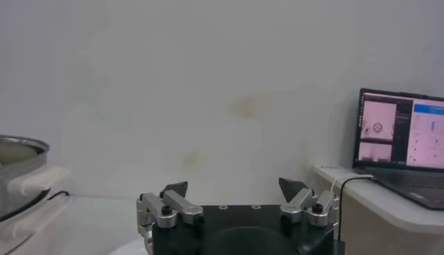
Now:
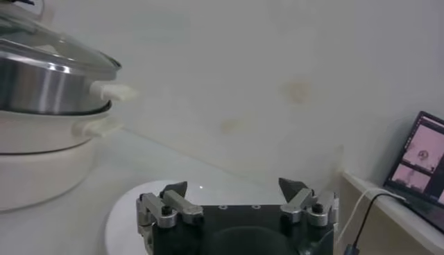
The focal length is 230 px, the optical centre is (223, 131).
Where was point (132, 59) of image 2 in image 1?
[77, 127]
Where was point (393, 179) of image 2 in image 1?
[359, 159]
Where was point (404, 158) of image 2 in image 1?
[362, 135]
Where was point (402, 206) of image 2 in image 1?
[371, 185]
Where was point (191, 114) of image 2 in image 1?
[151, 160]
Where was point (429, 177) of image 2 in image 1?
[390, 146]
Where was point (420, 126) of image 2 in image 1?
[365, 102]
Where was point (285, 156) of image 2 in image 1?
[255, 170]
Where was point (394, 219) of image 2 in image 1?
[362, 203]
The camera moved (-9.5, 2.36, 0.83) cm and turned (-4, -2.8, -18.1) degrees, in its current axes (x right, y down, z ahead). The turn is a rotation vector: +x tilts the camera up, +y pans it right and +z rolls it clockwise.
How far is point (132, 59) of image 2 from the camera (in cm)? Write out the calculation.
In image 1: (77, 127)
Lens distortion: small
Corrected for the turn = (77, 127) rotated by (4, 2.8, 18.1) degrees = (101, 69)
Disparity in x = 101 - 132 = -31 px
Pixels from centre = 101 - 223 = -122 px
Depth = (focal length * move right - pixels from centre * move ahead) / disparity = (230 * (-9.5) - (-122) * 0.83) / (-31) = (-2185 - (-101.26)) / (-31) = -2083.74 / (-31) = 67.2 cm
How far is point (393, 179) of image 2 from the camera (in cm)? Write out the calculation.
In image 1: (359, 159)
Lens distortion: small
Corrected for the turn = (359, 159) rotated by (4, 2.8, 18.1) degrees = (359, 187)
Disparity in x = 359 - 393 = -34 px
Pixels from centre = 359 - 223 = 136 px
Depth = (focal length * move right - pixels from centre * move ahead) / disparity = (230 * (-9.5) - 136 * 0.83) / (-34) = (-2185 - 112.88) / (-34) = -2297.88 / (-34) = 67.6 cm
